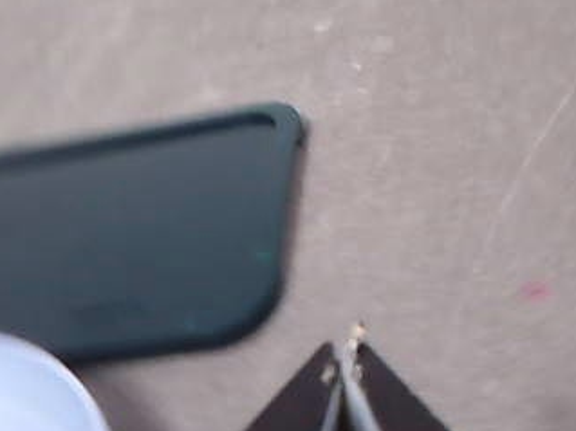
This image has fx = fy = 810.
For this image, determine the depth of pixel (399, 233).
Options: 0.532 m | 0.328 m

0.328 m

Need depth of the flat dark tray near (56, 235) from the camera.
Options: 0.373 m | 0.525 m

0.373 m

Given pixel (74, 394) and pixel (127, 305), return the one farther from the camera.
Options: pixel (127, 305) | pixel (74, 394)

pixel (127, 305)

How far does pixel (44, 282) lie from the point of view of this shot?
Options: 0.091 m | 0.178 m | 0.348 m

0.348 m

Depth estimate for pixel (573, 83), please.
Options: 0.380 m | 0.173 m

0.380 m

Is pixel (345, 183) nearer than 0.2 m to the camera or not?
Options: Yes | No

No

Can you measure the flat dark tray near (56, 235) to pixel (186, 165)?
Options: 0.274 m | 0.068 m | 0.137 m | 0.550 m

0.068 m

